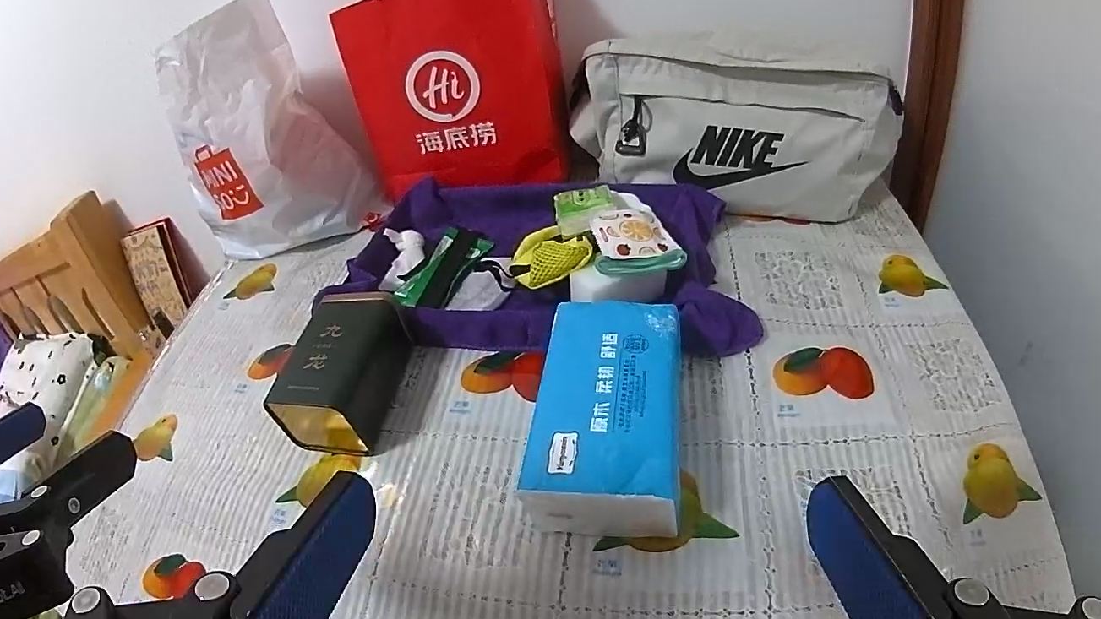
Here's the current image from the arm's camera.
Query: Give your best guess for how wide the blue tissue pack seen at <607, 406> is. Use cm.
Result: 8.7 cm
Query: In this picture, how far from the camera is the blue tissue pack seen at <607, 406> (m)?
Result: 0.305 m
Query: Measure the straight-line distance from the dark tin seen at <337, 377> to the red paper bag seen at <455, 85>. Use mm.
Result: 343 mm
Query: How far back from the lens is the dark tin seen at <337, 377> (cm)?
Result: 33.9 cm
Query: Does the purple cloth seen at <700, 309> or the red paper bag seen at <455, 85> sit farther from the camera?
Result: the red paper bag
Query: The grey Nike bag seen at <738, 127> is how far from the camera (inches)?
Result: 19.0 in
